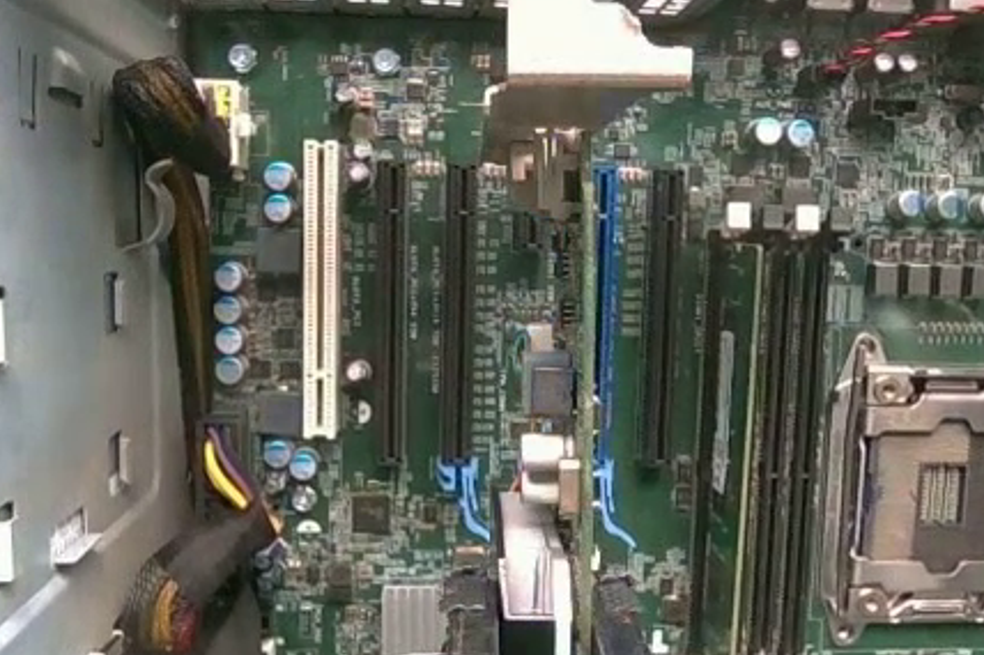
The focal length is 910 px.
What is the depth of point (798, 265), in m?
0.28
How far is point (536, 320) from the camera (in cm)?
27.7
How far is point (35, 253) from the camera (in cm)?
16.9
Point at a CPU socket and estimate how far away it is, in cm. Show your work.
Pixel: (946, 481)
Opposite edges: (933, 622), (946, 369)
Span in the image = √((946 - 933)² + (622 - 369)²) = 253 px
Physical span ≈ 8.2 cm
Distance = focal length × physical span / span in the image = 910 × 8.2 / 253 = 29.5 cm
